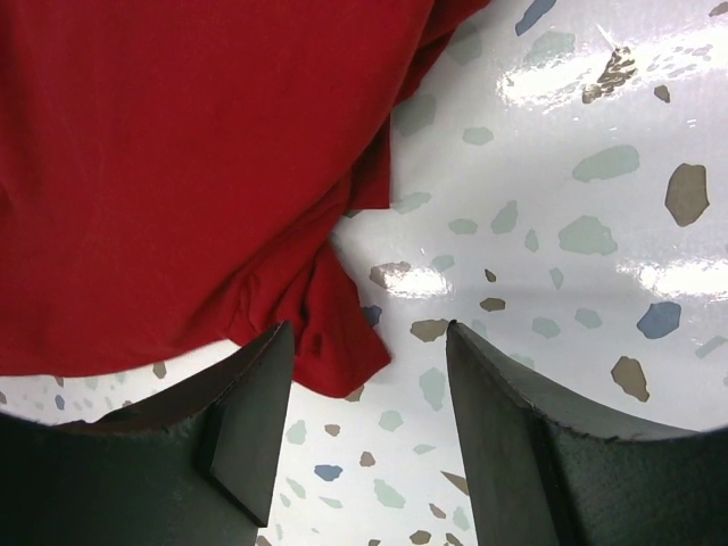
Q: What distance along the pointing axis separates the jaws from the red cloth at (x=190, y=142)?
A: About 91 mm.
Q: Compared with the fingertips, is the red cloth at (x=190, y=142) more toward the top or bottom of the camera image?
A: The red cloth at (x=190, y=142) is closer to the top edge than the fingertips.
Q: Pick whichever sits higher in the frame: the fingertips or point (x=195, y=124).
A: In the frame, point (x=195, y=124) appears higher than the fingertips.
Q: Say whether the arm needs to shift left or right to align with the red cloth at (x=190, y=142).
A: Going by the photo, left.
